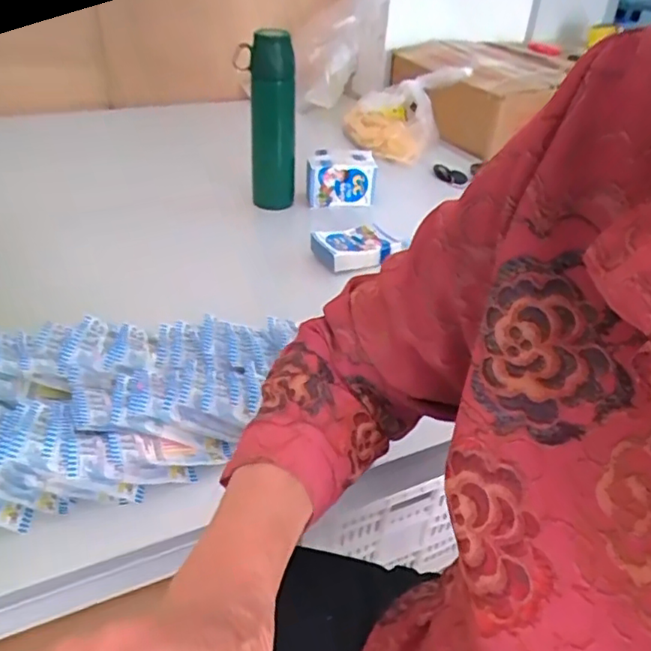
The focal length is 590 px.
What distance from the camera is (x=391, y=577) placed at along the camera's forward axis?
0.596 m

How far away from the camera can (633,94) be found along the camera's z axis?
0.222 meters

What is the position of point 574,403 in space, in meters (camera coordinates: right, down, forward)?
(0.104, 0.033, 0.244)

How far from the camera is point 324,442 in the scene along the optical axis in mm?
333

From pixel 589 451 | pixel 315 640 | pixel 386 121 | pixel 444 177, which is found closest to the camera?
pixel 589 451

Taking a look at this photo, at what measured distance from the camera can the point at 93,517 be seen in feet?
1.507

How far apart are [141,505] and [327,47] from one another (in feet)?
4.639

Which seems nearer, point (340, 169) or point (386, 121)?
point (340, 169)

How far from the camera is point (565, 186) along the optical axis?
0.770ft

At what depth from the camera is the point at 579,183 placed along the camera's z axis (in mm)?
232

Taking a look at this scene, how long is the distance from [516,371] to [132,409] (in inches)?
13.47

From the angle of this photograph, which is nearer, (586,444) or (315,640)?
(586,444)

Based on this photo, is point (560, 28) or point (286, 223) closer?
point (286, 223)

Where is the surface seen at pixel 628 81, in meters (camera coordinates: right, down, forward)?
(0.116, -0.094, 0.225)

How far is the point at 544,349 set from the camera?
24.8 centimetres

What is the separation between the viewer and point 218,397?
511 mm

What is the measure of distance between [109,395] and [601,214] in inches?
16.29

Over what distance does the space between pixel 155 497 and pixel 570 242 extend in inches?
14.76

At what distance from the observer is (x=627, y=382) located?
0.227 metres

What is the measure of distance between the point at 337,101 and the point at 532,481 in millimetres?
1510

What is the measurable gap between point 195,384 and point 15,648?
232 millimetres

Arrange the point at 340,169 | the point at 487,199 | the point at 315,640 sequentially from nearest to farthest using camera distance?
the point at 487,199 < the point at 315,640 < the point at 340,169

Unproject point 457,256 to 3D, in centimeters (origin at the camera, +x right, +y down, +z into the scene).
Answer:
(6.7, -3.5, 29.7)
